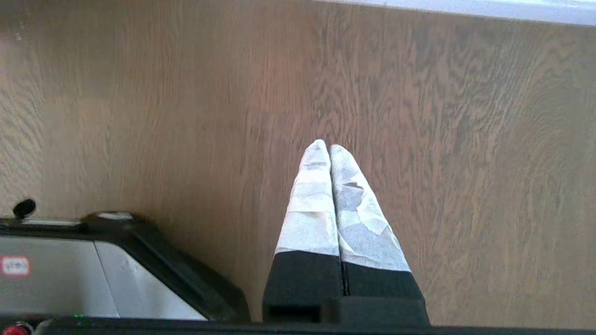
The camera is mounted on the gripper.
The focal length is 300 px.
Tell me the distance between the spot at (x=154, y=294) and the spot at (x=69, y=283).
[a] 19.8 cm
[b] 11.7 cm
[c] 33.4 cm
b
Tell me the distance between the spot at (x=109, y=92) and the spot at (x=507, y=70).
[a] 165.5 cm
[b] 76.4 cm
b
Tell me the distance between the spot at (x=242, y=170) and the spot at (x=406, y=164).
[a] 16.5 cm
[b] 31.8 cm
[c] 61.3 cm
b
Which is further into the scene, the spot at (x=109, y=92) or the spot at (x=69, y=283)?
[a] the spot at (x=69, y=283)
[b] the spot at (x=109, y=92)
b
